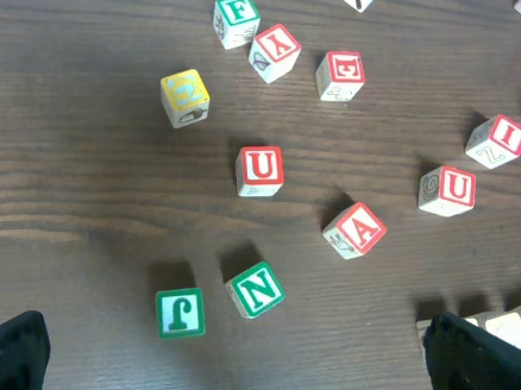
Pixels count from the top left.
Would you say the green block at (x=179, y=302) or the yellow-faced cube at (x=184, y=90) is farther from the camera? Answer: The yellow-faced cube sits farther back.
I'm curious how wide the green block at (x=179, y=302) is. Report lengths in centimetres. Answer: About 3.0 centimetres, judging by the image.
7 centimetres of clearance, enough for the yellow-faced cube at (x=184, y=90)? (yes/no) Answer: yes
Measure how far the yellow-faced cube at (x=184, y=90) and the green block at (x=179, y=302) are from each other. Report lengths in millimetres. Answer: ~156 millimetres
